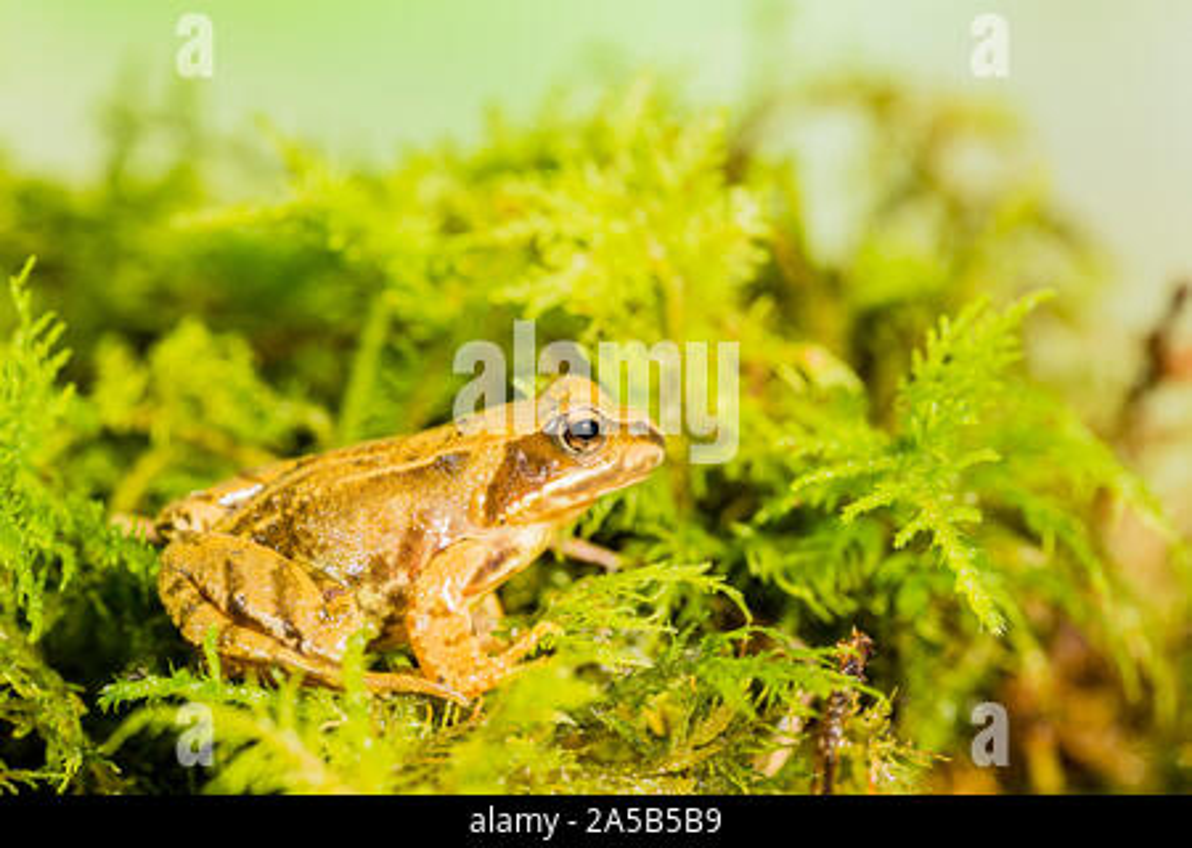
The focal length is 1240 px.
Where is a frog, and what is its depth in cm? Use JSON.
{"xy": [398, 544], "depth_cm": 13.1}
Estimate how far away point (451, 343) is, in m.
0.160
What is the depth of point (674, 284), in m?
0.149
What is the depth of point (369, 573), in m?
0.129
